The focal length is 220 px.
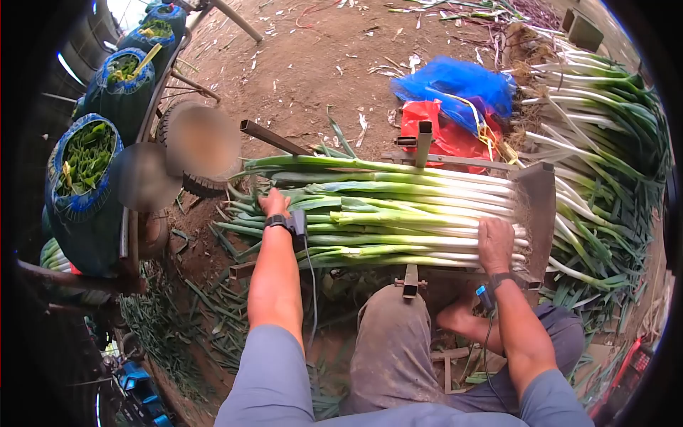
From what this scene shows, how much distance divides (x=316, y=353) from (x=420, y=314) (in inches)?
25.58

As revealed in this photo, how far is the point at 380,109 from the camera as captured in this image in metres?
0.78

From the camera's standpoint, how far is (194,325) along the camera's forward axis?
101.4 centimetres

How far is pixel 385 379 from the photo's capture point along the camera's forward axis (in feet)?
1.04

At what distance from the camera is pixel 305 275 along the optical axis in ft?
2.72

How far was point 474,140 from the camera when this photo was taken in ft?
2.05

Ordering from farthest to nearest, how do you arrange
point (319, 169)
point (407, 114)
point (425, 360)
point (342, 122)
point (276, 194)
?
point (342, 122), point (407, 114), point (319, 169), point (276, 194), point (425, 360)

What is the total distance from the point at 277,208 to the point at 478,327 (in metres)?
0.61

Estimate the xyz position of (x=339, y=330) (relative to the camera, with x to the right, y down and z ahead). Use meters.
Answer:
(-0.036, 0.435, 0.787)

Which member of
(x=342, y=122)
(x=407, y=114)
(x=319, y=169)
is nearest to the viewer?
(x=319, y=169)

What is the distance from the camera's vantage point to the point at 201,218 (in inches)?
41.91

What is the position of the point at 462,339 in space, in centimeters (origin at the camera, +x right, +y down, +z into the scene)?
(42.4, 44.3, 64.1)

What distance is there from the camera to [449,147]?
67.6 centimetres

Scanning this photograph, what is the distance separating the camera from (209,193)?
730 mm

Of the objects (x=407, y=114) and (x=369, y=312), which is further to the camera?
(x=407, y=114)

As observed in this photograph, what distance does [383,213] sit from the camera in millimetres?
516

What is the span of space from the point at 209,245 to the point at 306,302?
0.66 m

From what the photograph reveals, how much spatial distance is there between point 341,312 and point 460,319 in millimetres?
443

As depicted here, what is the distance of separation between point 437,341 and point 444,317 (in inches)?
5.83

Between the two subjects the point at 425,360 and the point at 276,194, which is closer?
the point at 425,360

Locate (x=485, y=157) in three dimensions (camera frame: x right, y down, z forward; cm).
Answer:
(46.8, -21.6, 62.1)

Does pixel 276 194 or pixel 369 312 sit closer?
pixel 369 312

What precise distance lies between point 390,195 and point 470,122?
41.0 cm
